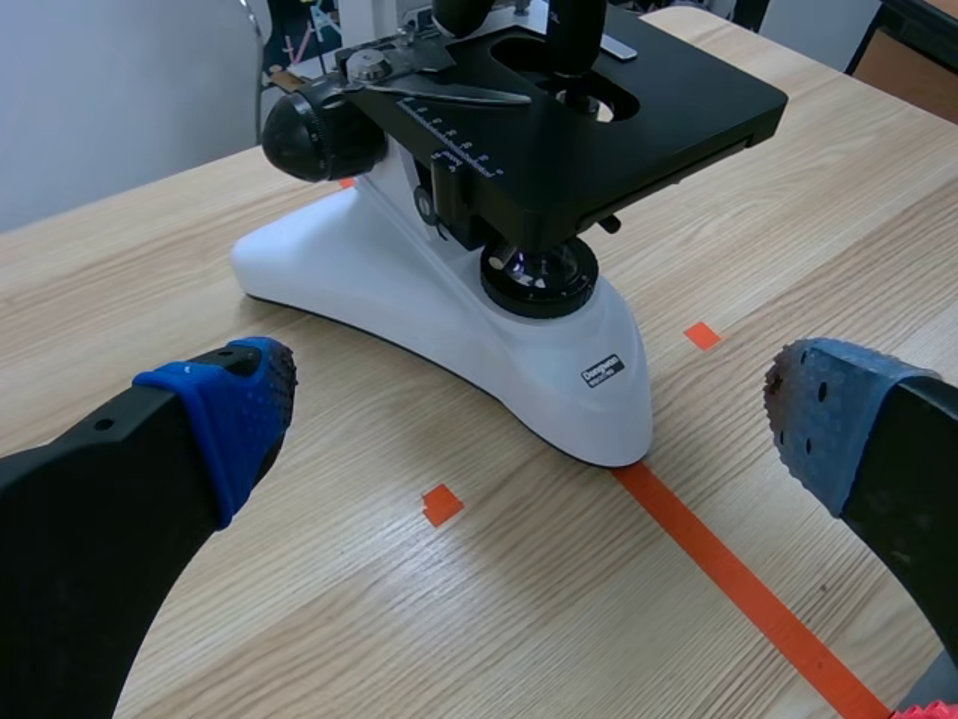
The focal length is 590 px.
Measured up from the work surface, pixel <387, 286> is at 5.5 cm.
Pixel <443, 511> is 0.0 cm above the work surface.
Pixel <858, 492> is 21.8 cm above the work surface.
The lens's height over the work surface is 30.3 cm.
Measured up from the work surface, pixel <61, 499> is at 24.1 cm.
